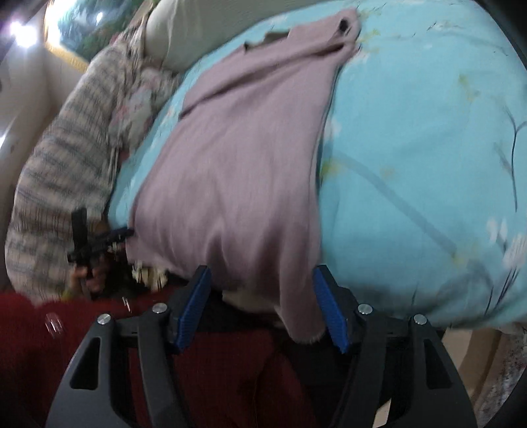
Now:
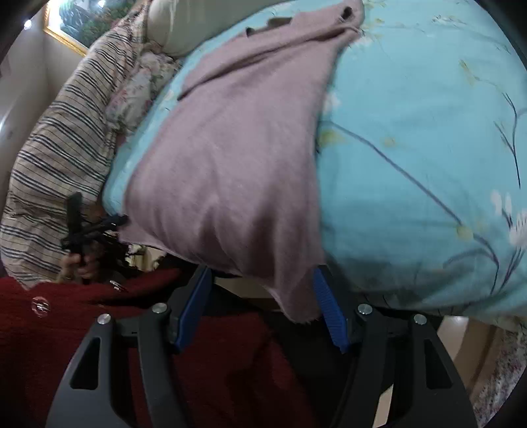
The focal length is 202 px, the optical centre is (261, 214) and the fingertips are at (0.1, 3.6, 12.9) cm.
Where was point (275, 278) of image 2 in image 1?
[280, 297]
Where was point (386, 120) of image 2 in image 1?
[385, 146]
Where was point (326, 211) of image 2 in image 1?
[329, 243]
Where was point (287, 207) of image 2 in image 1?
[290, 237]
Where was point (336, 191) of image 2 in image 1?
[337, 223]
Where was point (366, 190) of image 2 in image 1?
[366, 221]
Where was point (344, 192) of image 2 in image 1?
[345, 224]
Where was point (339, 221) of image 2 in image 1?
[340, 250]
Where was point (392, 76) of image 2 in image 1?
[391, 97]
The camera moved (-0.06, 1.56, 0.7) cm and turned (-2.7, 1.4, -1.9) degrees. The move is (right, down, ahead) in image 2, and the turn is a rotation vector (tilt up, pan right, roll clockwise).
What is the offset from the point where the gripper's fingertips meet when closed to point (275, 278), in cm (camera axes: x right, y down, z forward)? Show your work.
In image 1: (280, 297)
Lens distortion: too large to triangulate
Depth ≈ 15.4 cm
Right of the camera ≈ 1.2 cm
Down from the camera ≈ 5.0 cm
Offset = (right, down, depth) - fingertips = (1.2, 5.0, 15.4) - (0.1, 3.6, 12.9) = (1.1, 1.4, 2.5) cm
Between the fingers? no
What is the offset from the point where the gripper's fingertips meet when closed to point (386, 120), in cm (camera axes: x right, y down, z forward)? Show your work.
In image 1: (385, 146)
Lens distortion: too large to triangulate
Depth ≈ 11.1 cm
Right of the camera ≈ 8.8 cm
Down from the camera ≈ -6.7 cm
Offset = (right, down, depth) - fingertips = (8.8, -6.7, 11.1) - (0.1, 3.6, 12.9) = (8.7, -10.3, -1.8) cm
Between the fingers? no
